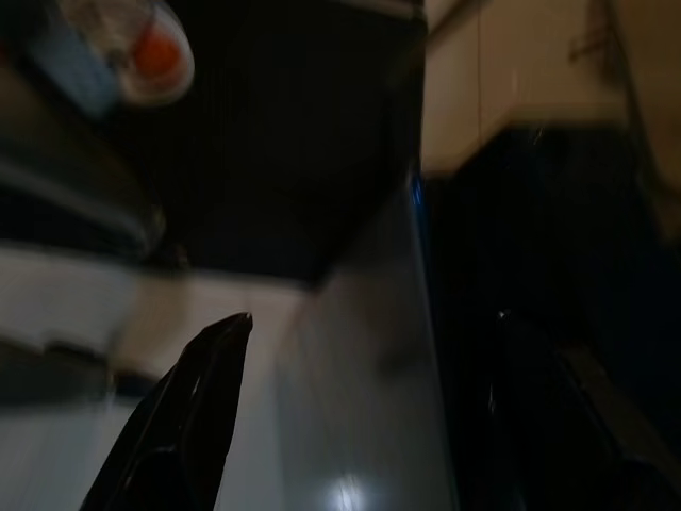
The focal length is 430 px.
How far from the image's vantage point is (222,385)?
0.285ft

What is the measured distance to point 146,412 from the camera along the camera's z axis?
0.238ft

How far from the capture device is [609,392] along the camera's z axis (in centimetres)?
7.3

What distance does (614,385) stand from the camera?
0.245 feet

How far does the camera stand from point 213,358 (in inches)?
3.36

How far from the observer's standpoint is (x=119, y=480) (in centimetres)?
6.3

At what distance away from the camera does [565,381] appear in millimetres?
77

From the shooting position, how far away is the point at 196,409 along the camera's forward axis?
0.074 m

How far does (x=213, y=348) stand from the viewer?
88 mm
